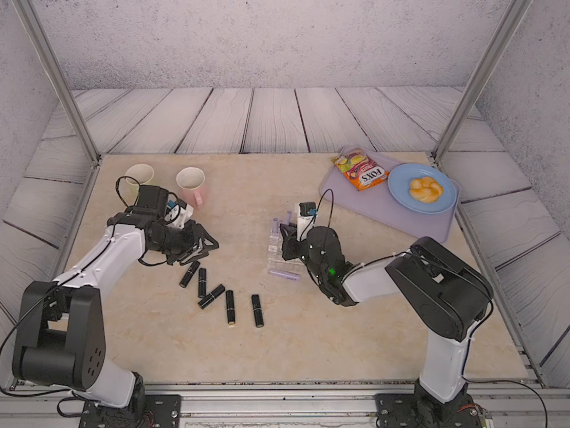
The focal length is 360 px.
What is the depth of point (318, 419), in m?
0.750
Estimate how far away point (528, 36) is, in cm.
87.7
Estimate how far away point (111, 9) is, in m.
0.908
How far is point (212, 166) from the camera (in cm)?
121.8
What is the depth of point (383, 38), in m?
0.965
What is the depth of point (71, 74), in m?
1.040
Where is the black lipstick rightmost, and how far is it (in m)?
(257, 308), 0.882 m
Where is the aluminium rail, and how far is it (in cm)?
(202, 415), 75.9 cm
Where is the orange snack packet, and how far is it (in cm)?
(363, 173), 113.5 cm
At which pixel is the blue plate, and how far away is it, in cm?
(417, 187), 109.7 cm
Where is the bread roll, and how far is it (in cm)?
(425, 189), 108.9 cm
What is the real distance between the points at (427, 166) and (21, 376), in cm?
120.0
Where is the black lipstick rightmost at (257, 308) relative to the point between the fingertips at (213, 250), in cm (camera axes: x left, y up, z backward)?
-10.5, -14.3, -1.8
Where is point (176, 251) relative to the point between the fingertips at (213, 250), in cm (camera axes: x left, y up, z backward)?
7.2, 1.6, 9.0
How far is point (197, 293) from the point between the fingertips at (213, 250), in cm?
13.6
